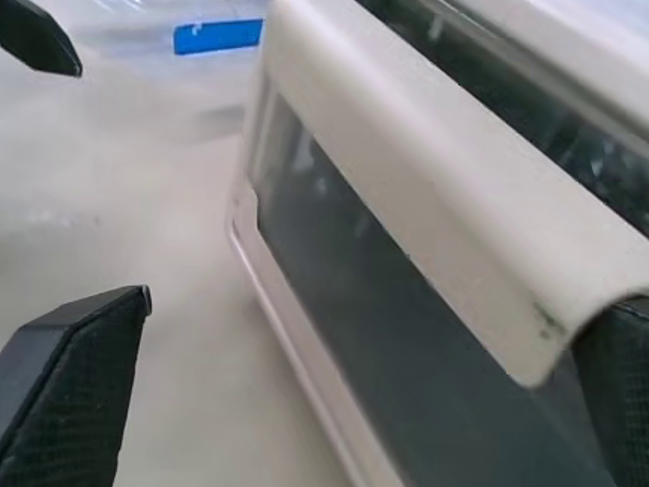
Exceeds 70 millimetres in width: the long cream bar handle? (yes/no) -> No
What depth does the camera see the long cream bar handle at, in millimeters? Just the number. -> 109
